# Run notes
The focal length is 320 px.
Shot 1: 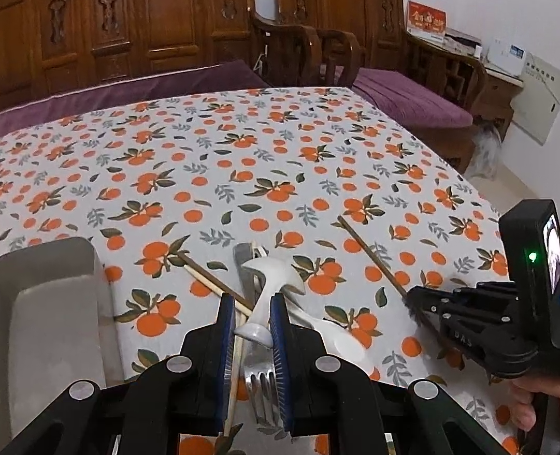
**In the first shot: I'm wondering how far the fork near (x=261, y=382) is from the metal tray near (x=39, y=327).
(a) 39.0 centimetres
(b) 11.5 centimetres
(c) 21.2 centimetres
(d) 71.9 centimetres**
(c)

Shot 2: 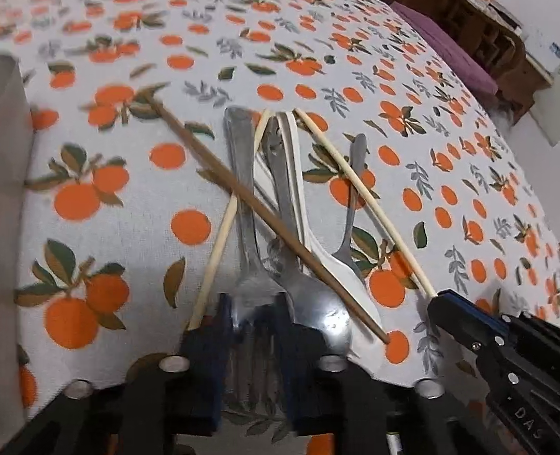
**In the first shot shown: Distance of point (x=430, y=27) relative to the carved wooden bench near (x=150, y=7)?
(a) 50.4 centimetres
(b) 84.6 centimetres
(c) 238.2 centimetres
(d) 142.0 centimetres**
(d)

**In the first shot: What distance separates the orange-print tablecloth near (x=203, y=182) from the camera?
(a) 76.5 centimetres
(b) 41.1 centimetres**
(b)

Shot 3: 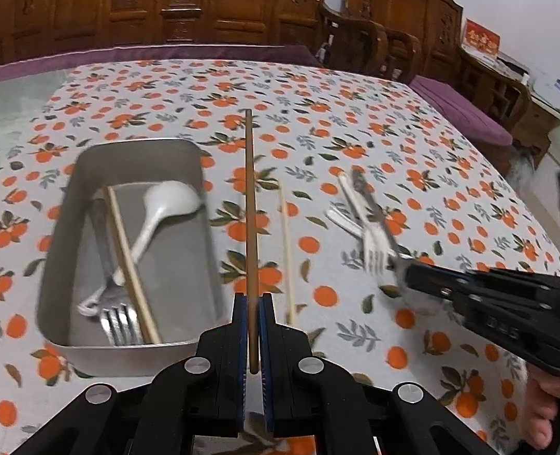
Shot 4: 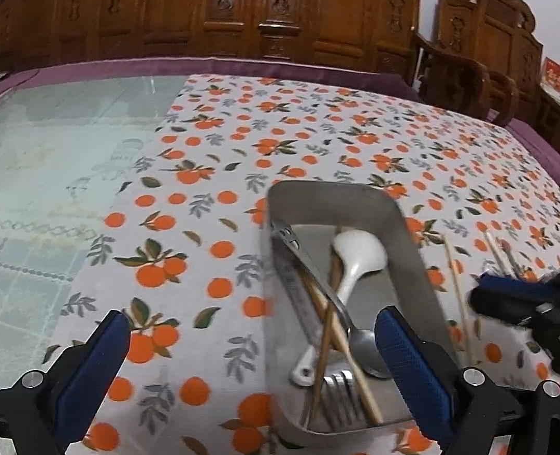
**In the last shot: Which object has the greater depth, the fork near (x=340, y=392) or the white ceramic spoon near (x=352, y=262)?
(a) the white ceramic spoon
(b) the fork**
(a)

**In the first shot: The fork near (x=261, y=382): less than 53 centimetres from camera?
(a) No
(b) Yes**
(b)

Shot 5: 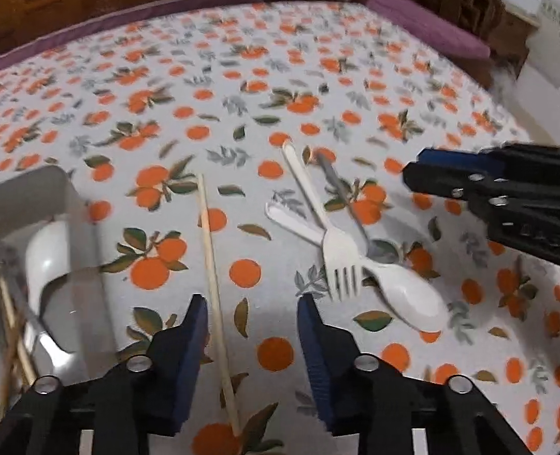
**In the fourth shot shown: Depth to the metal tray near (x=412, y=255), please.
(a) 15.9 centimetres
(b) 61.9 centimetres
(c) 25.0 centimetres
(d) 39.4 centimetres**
(c)

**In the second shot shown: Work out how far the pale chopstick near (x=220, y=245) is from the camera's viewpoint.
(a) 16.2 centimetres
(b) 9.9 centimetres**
(a)

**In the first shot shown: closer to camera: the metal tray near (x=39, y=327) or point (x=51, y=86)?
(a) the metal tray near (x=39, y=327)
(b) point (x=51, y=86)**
(a)

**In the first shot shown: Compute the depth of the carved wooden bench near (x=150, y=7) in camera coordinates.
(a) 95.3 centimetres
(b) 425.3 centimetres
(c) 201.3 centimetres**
(a)

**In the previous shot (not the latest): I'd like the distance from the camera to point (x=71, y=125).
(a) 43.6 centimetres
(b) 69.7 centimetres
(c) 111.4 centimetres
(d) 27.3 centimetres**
(a)

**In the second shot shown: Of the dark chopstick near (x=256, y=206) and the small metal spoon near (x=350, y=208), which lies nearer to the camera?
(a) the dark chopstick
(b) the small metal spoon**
(a)

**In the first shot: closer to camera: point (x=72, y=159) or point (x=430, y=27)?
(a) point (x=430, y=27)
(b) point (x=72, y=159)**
(b)

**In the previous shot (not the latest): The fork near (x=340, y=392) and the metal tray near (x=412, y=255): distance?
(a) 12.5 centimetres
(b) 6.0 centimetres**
(a)

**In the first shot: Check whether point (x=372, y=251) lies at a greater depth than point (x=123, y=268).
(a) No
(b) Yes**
(b)

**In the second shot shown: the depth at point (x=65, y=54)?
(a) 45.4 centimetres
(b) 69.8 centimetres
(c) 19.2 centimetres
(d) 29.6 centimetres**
(c)

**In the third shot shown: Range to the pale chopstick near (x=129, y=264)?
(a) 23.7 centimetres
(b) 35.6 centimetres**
(a)

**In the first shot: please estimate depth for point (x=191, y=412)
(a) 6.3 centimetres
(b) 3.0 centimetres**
(a)

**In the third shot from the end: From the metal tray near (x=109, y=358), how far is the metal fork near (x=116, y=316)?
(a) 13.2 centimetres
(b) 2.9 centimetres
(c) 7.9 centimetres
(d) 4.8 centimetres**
(d)

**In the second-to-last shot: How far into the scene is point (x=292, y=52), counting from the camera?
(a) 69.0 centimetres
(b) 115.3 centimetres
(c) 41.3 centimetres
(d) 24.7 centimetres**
(b)

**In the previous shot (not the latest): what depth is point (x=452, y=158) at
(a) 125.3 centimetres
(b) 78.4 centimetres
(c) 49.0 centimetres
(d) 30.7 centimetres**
(c)

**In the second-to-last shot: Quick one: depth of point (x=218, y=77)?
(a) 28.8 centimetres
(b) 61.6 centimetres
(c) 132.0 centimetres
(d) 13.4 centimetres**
(b)

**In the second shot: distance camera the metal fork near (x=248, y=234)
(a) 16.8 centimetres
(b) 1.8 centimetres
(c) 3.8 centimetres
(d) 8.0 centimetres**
(a)

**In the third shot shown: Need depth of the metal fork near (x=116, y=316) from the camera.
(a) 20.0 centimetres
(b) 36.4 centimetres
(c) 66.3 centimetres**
(a)

